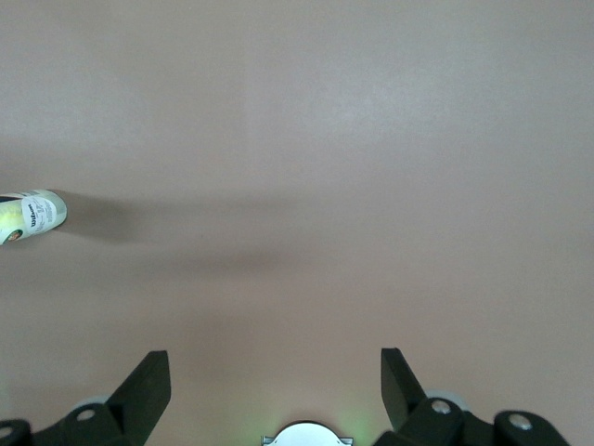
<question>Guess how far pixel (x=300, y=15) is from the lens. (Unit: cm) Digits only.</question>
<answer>55.8</answer>
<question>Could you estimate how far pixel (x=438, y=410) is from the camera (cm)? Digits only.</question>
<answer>10.2</answer>
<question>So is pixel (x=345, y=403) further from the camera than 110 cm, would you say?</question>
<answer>nope</answer>
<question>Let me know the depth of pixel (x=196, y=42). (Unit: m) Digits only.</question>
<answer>0.573</answer>
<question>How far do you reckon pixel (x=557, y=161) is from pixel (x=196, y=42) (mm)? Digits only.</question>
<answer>624</answer>
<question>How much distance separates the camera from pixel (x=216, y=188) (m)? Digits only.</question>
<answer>0.623</answer>
